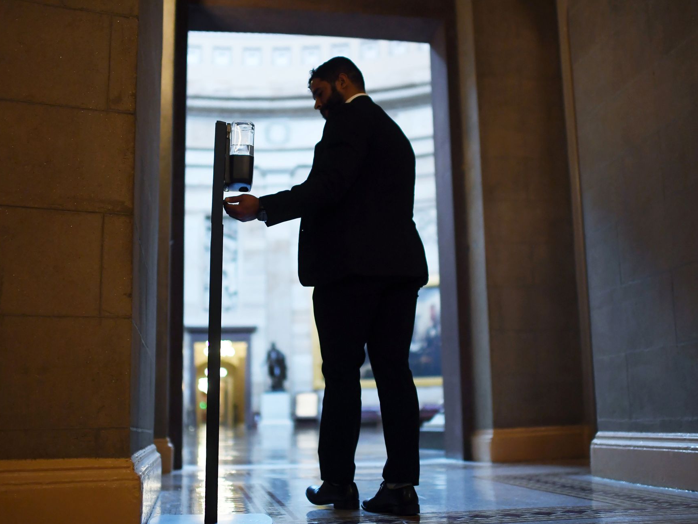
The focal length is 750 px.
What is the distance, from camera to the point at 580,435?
19.3 feet

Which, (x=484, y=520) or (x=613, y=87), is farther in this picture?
(x=613, y=87)

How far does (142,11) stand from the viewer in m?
2.62

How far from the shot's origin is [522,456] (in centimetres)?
565

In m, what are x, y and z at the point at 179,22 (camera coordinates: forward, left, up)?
(6.05, 1.37, 1.94)

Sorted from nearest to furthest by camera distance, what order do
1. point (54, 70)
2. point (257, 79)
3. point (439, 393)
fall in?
point (54, 70), point (439, 393), point (257, 79)

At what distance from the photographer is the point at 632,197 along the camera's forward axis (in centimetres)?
394

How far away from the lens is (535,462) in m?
5.47

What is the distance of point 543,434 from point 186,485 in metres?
2.97

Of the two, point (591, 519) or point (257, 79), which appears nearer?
point (591, 519)

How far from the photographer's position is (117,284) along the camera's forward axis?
7.52ft

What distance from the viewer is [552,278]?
6083mm

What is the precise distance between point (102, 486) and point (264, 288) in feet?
72.9

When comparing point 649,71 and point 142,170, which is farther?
point 649,71

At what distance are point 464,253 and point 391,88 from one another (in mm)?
16212

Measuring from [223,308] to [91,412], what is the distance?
2296cm

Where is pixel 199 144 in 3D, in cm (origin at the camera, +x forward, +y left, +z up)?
(2330, 468, 368)

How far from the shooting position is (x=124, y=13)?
8.02ft

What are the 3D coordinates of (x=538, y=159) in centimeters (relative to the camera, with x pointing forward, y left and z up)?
(624, -158, 86)

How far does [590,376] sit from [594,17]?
285 centimetres

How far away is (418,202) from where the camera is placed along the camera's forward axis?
23.3 meters

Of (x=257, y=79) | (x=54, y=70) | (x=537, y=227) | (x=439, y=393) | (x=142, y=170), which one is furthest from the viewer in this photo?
(x=257, y=79)

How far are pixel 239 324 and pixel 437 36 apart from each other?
1809 centimetres
